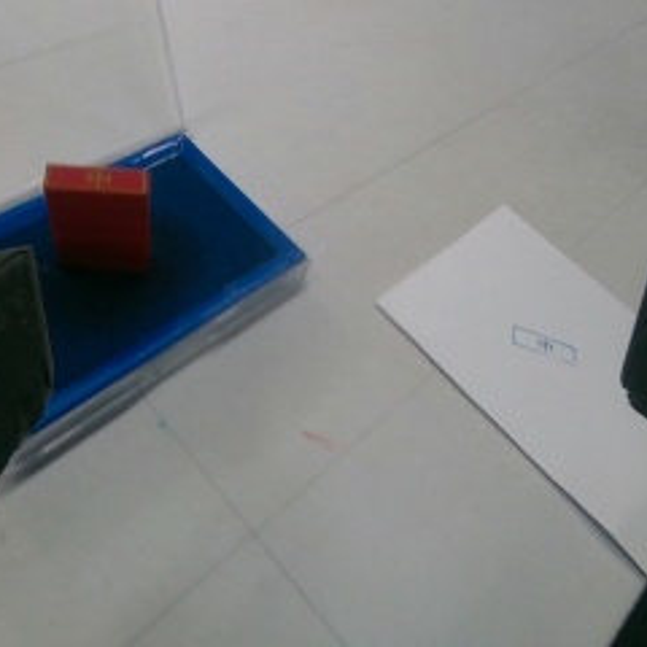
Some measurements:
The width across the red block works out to 3.2 centimetres.
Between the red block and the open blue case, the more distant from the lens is the open blue case.
